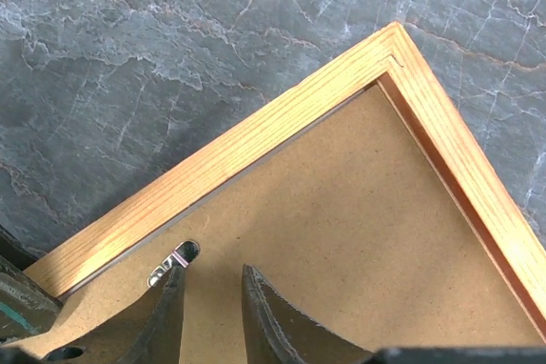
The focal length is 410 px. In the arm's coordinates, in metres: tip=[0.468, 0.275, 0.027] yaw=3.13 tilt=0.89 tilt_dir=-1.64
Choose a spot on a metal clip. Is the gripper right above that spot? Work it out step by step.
Metal clip: at (180, 254)
Spot straight below the gripper: (210, 272)
Gap right in the image ≈ -0.012 m
Gap up in the image ≈ 0.007 m
Image right, in the arm's axes = (cos(yaw), sin(yaw)) = (cos(3.13), sin(3.13)) = (-1.000, 0.012)
Image up, in the arm's axes = (-sin(yaw), cos(yaw)) = (-0.012, -1.000)
Move = gap right · image right + gap up · image up = -0.012 · (-1.000, 0.012) + 0.007 · (-0.012, -1.000) = (0.012, -0.007) m
Goal = tip + move = (0.468, 0.275) + (0.012, -0.007) = (0.480, 0.268) m
Distance to move = √(0.012² + (-0.007)²) = 0.014 m
Lined up (within 0.02 m)? 0.014 < 0.02, so yes
